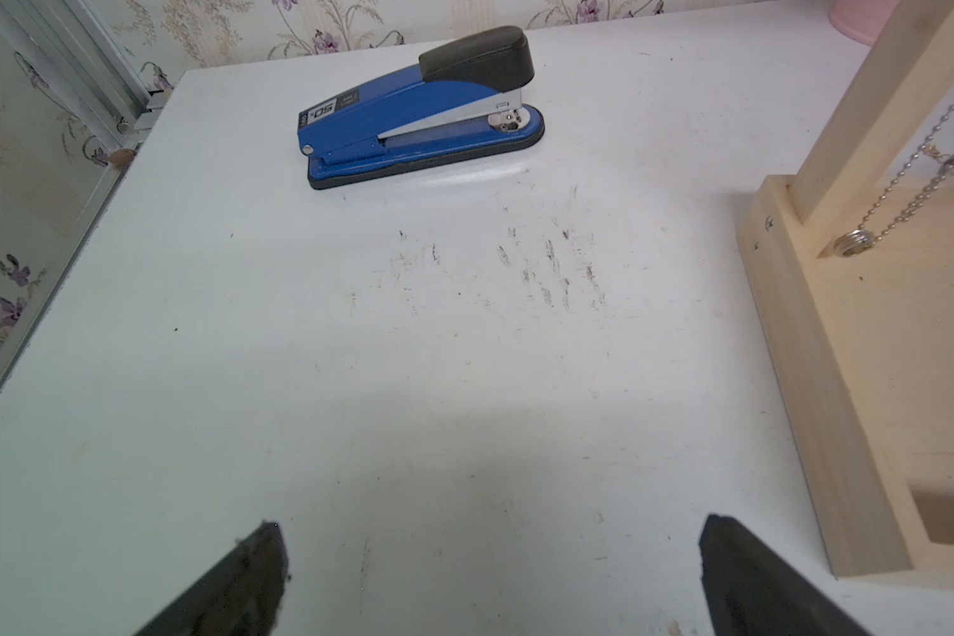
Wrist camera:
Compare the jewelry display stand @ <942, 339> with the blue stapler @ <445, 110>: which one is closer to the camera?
the jewelry display stand
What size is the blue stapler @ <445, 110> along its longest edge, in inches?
5.3 inches
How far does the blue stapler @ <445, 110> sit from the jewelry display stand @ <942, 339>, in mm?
267 millimetres
